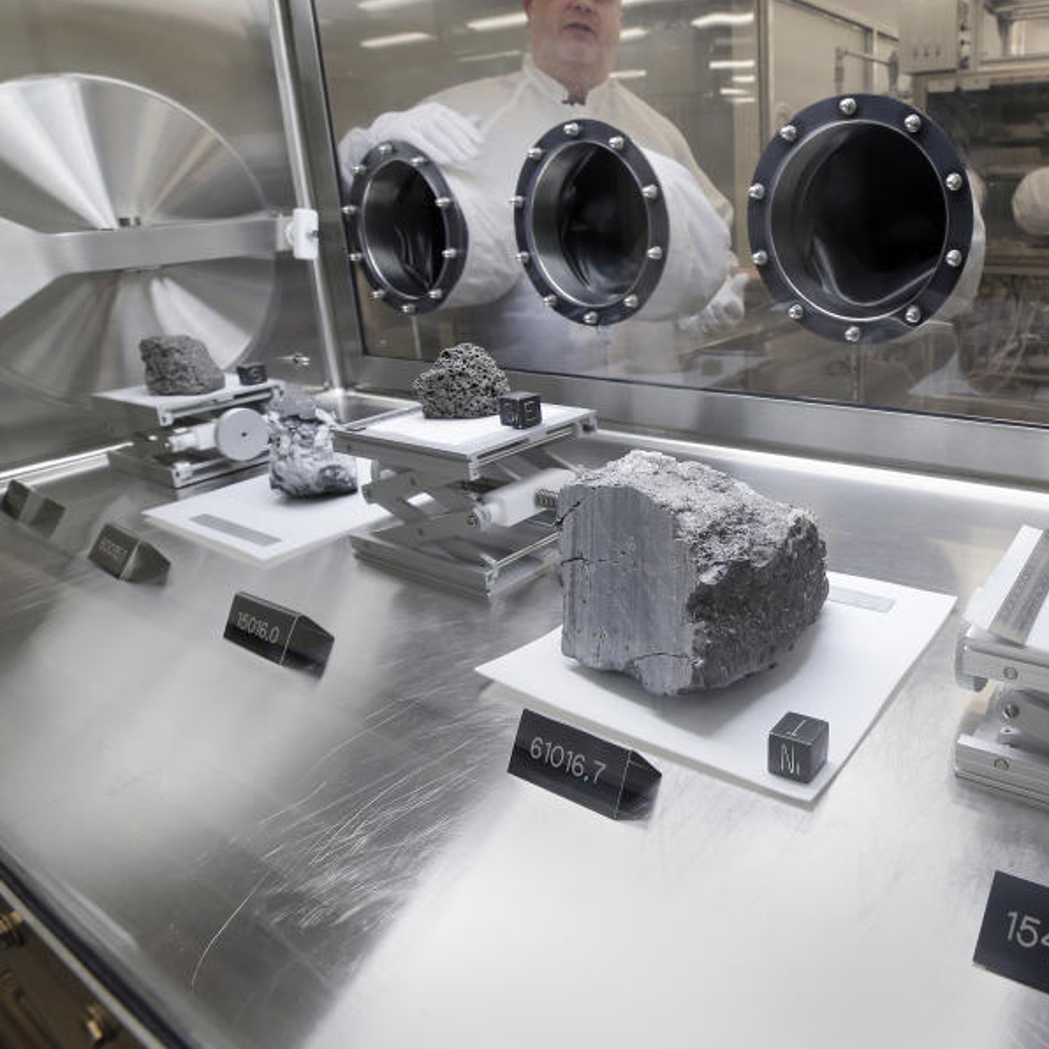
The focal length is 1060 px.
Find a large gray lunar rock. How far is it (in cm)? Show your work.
Pixel: (682, 574)
Opposite edges: (562, 542), (819, 606)
Apparent size = √((819 - 562)² + (606 - 542)²) = 265 px
True size ≈ 13.5 cm
Distance from the camera = focal length · true size / apparent size = 1060 · 13.5 / 265 = 54.0 cm
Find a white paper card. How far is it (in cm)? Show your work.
Pixel: (759, 701)
Opposite edges: (477, 673), (924, 648)
Apparent size = √((924 - 477)² + (673 - 648)²) = 448 px
True size ≈ 23.4 cm
Distance from the camera = focal length · true size / apparent size = 1060 · 23.4 / 448 = 55.4 cm
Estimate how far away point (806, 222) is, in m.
0.90
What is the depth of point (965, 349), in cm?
82.9
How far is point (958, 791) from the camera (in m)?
0.48
